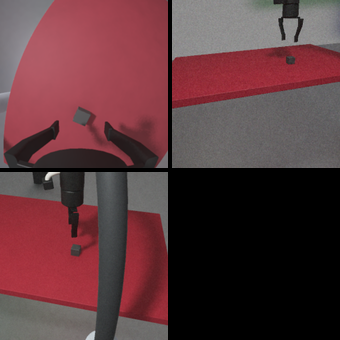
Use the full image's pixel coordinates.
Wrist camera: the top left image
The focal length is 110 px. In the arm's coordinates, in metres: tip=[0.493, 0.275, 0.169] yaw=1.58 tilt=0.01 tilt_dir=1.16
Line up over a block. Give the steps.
Block: pixel (81, 116)
Going straight down, the gripper lands at: (81, 113)
Error right in the picture ≈ 0.000 m
Error up in the picture ≈ -0.007 m
Picture right, in the arm's axes = (cos(yaw), sin(yaw)) = (cos(1.58), sin(1.58)) = (-0.009, 1.000)
Picture up, in the arm's axes = (-sin(yaw), cos(yaw)) = (-1.000, -0.009)
Move = error right × picture right + error up × picture up = 0.000 × (-0.009, 1.000) + (-0.007) × (-1.000, -0.009) = (0.007, 0.000) m
New position = tip + move = (0.493, 0.275) + (0.007, 0.000) = (0.500, 0.275) m
Length of the move = √(0.007² + 0.000²) = 0.007 m
Already lined up (within 0.02 m)? 0.007 < 0.02, so yes
